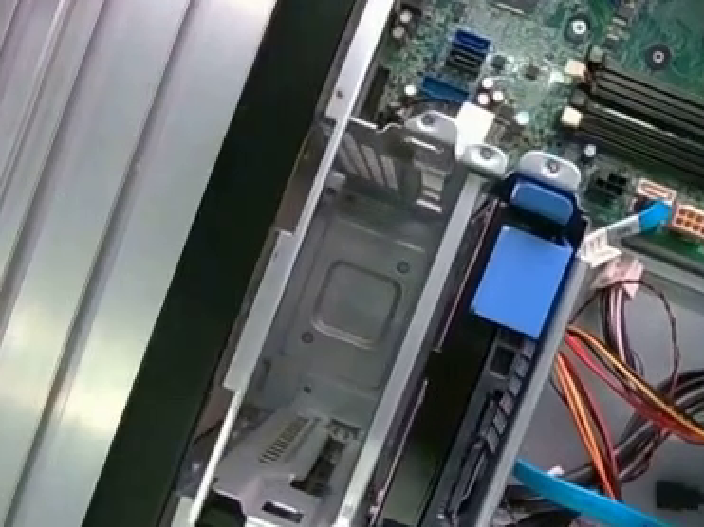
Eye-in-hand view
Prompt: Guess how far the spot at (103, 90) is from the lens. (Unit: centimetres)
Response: It's roughly 38.2 cm from the lens.

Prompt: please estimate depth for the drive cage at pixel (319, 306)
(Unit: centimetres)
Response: 36.5 cm.

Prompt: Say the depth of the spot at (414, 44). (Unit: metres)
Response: Around 0.350 m.

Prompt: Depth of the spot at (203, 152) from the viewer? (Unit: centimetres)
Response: About 37.7 cm from the camera.

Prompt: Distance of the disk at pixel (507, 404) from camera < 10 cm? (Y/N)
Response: N

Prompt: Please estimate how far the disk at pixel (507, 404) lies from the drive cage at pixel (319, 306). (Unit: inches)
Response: Somewhere around 6.4 in.

